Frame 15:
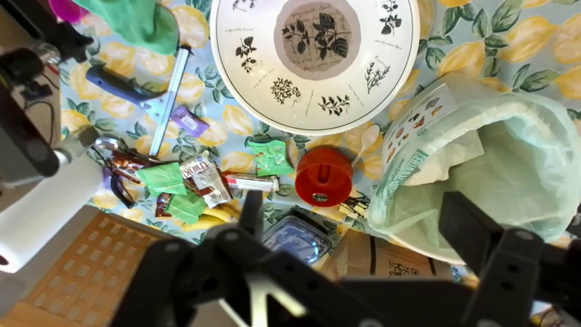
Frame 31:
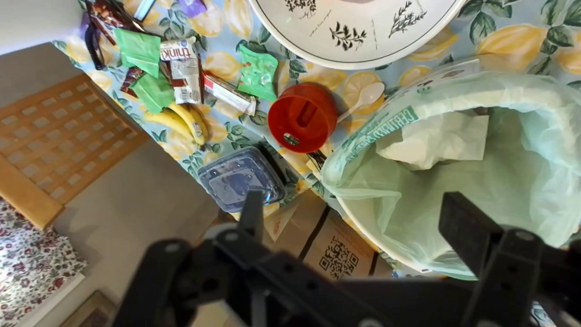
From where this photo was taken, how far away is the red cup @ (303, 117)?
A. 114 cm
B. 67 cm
B
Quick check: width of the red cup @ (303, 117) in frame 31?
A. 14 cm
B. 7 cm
A
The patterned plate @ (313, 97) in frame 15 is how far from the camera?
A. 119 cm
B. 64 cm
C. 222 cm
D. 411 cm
B
